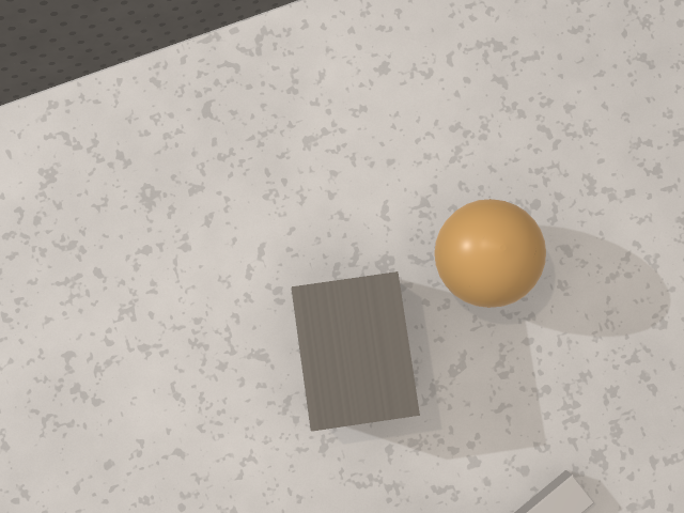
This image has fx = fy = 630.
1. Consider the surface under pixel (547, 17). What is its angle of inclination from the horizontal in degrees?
0
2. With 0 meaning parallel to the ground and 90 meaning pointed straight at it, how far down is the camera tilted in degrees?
85
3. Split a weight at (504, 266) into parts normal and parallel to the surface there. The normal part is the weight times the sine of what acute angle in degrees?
70
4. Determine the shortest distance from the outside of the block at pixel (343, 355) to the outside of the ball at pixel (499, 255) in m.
0.022
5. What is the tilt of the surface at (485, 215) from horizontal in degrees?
40
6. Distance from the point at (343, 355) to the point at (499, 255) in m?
0.090
